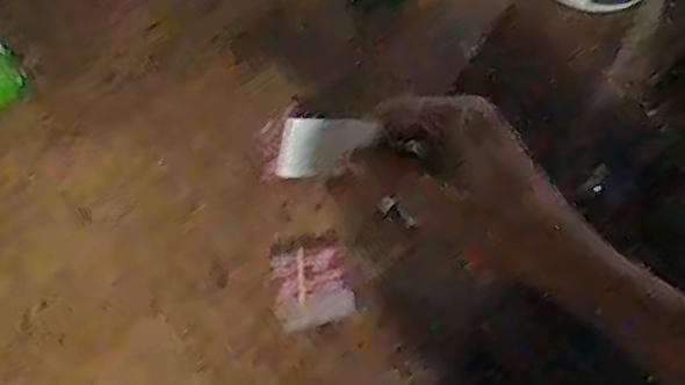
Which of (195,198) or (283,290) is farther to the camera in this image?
(195,198)

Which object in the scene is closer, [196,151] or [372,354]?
[372,354]

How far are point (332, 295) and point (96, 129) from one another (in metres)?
0.277

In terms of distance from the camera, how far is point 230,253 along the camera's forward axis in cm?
55.3

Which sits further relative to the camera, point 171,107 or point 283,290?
point 171,107

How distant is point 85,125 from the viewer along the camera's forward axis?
0.626m

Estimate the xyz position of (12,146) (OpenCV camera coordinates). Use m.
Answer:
(-0.291, -0.040, 0.619)

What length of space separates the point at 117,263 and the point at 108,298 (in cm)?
2.9

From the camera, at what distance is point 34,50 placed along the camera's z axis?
0.652 meters

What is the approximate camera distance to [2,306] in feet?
1.756

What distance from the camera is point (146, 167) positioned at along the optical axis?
59.3 cm

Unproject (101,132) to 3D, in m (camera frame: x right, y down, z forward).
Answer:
(-0.212, -0.053, 0.621)

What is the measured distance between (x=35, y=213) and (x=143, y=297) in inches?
5.28

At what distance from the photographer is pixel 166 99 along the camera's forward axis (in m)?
0.625

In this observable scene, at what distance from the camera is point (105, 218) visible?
57.4 centimetres

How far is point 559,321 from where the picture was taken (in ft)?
1.611

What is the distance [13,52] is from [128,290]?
27.4 cm

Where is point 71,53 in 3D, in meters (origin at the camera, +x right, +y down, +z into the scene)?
(-0.251, -0.129, 0.652)

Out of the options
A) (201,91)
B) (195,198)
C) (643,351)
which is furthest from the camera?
(201,91)

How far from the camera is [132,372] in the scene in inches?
19.84

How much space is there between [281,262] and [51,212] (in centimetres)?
21.9

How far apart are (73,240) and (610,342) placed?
413 mm

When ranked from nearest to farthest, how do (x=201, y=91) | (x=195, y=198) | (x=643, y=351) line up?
(x=643, y=351), (x=195, y=198), (x=201, y=91)
